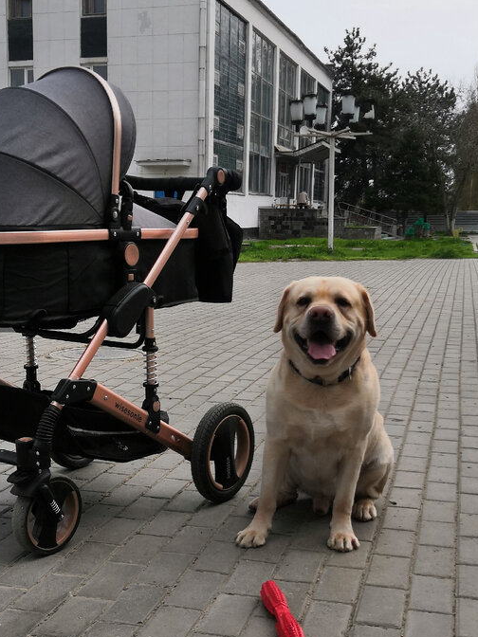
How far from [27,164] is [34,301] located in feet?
2.02

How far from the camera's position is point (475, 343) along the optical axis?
1116cm

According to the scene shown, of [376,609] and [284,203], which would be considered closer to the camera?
[376,609]

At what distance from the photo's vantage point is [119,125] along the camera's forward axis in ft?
14.0

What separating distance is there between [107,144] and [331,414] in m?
1.65

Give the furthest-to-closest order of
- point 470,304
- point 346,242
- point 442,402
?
point 346,242, point 470,304, point 442,402

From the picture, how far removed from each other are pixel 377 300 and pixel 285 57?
35022 millimetres

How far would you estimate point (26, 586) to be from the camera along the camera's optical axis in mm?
3727

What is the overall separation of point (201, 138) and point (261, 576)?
3075 centimetres

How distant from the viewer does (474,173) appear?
227 ft

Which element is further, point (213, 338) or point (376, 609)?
point (213, 338)

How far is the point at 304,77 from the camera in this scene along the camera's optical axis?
180ft

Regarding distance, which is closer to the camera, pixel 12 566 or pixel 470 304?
pixel 12 566

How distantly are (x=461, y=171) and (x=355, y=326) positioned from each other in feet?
182

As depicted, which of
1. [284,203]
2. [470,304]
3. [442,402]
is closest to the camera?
[442,402]

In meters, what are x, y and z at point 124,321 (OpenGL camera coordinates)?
(-0.54, -0.02, -4.10)

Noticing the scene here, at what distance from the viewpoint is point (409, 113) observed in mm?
57932

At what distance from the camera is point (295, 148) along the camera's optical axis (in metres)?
50.6

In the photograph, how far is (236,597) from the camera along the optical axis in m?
3.66

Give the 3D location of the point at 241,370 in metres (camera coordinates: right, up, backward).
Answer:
(0.02, -0.53, -8.94)

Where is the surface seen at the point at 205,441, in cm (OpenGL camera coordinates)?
(-18, -65, -463)

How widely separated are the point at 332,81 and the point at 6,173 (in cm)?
6460

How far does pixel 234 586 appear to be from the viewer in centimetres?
377
